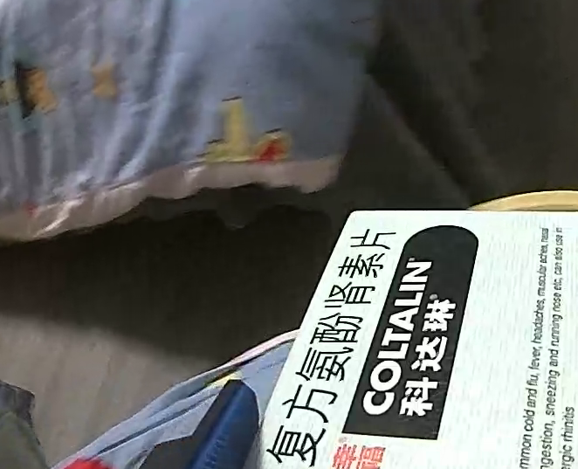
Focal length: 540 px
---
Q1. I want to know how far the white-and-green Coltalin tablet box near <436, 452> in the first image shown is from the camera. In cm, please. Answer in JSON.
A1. {"answer_cm": 9.2}

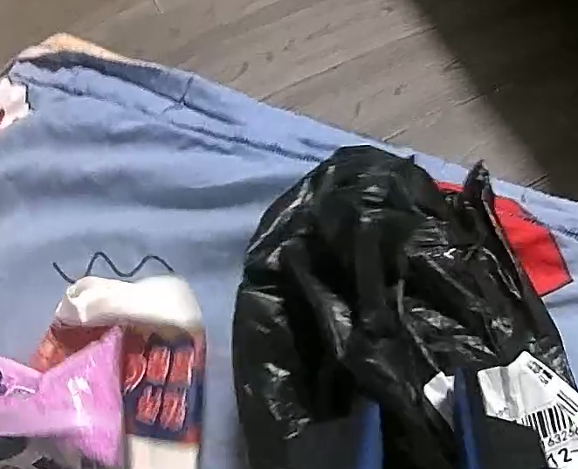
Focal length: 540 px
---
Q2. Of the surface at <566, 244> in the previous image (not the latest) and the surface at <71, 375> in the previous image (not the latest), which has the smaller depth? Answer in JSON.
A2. {"answer": "surface at <566, 244> in the previous image (not the latest)"}

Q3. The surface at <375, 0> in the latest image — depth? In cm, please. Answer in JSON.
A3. {"answer_cm": 63.8}

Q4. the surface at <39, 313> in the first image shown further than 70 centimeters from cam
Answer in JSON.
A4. {"answer": true}

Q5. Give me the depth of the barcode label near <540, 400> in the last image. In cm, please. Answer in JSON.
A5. {"answer_cm": 10.9}

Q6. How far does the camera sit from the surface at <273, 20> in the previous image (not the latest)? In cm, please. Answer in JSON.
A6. {"answer_cm": 28.4}

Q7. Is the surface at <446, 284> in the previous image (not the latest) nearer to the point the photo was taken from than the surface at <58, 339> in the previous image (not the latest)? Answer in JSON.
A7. {"answer": true}

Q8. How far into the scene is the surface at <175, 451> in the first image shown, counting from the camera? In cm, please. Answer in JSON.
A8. {"answer_cm": 9.2}

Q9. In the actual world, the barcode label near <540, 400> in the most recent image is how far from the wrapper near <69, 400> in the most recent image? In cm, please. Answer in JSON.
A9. {"answer_cm": 14.4}

